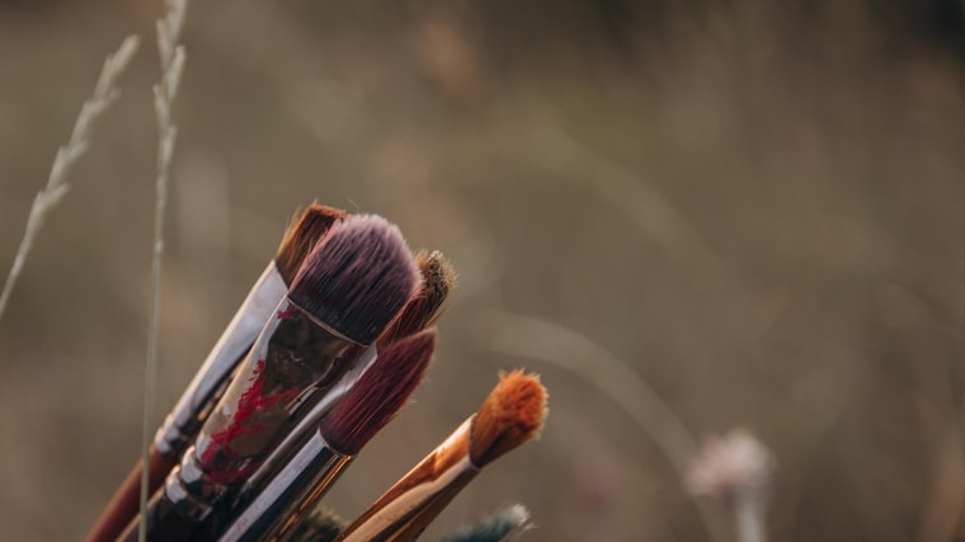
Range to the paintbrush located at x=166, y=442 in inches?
13.6
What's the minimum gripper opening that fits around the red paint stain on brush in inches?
0.4
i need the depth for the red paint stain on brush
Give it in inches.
12.0
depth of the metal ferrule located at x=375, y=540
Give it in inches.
11.5
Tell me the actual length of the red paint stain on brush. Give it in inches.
1.0
